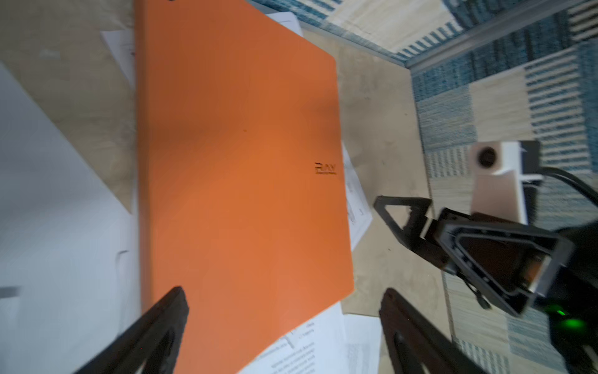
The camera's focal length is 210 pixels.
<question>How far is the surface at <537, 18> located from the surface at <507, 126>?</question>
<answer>Close to 18.6 cm.</answer>
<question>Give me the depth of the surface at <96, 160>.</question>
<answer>Approximately 13.5 cm.</answer>
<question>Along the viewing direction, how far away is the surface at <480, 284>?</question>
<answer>I'd say 16.9 cm.</answer>
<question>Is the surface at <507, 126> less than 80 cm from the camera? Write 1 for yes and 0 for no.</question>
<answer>1</answer>
